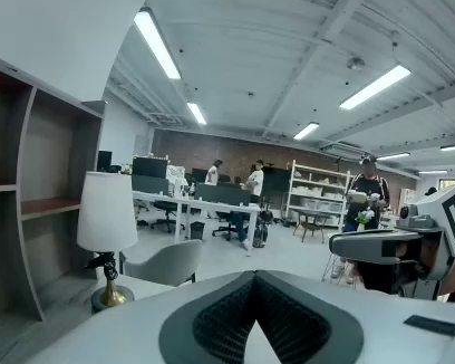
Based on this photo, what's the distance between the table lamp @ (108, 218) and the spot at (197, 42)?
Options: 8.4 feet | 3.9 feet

8.4 feet

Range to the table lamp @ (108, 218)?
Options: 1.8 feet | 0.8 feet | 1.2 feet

1.2 feet

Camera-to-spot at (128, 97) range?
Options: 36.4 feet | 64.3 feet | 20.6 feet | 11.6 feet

11.6 feet

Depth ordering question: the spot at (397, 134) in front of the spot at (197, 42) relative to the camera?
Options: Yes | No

No

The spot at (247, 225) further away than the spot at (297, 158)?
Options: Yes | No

No

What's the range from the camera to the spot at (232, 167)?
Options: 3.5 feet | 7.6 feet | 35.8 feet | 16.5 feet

16.5 feet

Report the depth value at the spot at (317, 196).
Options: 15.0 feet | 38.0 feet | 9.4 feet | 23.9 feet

15.0 feet

